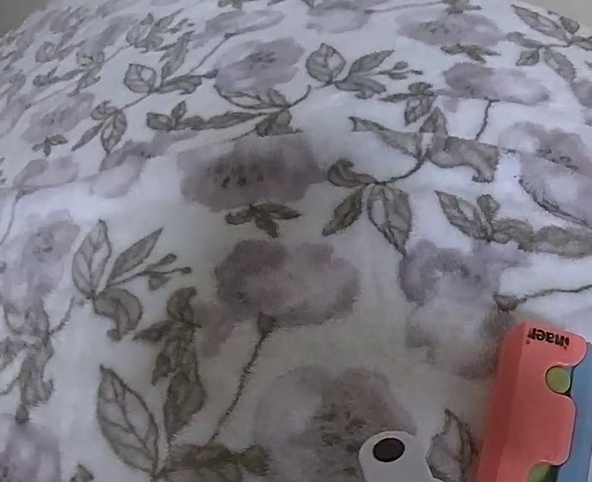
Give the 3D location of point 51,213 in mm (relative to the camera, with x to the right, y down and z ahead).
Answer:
(-156, -27, 272)

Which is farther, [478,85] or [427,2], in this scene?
[427,2]

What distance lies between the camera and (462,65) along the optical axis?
28.7cm

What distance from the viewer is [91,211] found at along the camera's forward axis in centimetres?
26.2

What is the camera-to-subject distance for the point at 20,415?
0.20m

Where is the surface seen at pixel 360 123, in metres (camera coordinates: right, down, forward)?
(0.033, -0.067, 0.262)

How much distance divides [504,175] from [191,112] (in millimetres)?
195

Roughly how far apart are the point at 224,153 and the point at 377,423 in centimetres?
16.3

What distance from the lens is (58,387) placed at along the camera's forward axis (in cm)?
20.4

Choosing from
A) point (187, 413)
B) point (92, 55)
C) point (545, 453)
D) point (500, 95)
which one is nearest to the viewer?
point (545, 453)

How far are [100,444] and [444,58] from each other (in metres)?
0.30

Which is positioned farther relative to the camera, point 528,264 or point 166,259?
point 166,259

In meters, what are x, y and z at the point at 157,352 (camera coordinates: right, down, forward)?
(-0.064, 0.045, 0.203)

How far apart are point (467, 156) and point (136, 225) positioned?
6.89 inches

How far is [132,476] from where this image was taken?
17.2cm

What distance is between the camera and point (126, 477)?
0.567ft

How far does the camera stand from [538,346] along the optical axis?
0.497ft

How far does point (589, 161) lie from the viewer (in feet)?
0.74

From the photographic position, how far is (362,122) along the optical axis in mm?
263

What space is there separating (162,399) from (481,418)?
0.13m

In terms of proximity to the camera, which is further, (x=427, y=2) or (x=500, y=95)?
(x=427, y=2)

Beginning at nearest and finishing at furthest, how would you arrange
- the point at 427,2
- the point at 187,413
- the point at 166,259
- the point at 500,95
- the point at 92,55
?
the point at 187,413 < the point at 166,259 < the point at 500,95 < the point at 427,2 < the point at 92,55

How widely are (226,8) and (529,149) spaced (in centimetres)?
29.5
